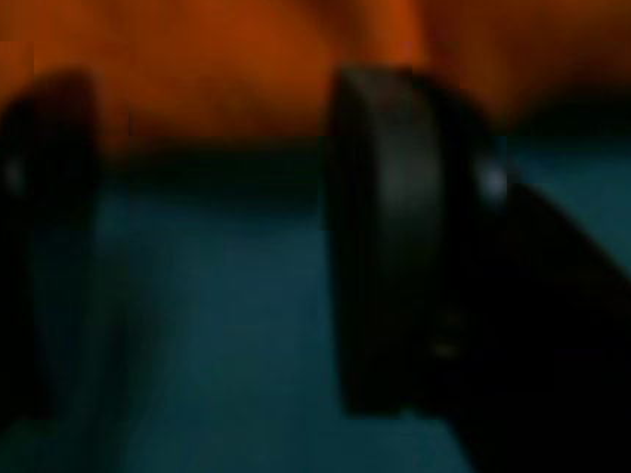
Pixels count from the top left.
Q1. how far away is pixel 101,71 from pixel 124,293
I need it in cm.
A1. 4.5

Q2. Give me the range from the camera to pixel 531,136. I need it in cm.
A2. 14.2

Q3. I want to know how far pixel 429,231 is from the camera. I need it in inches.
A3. 3.3

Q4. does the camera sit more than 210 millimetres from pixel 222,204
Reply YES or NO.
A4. NO.

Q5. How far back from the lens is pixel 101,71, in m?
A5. 0.141

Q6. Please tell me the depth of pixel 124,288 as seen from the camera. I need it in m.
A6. 0.159

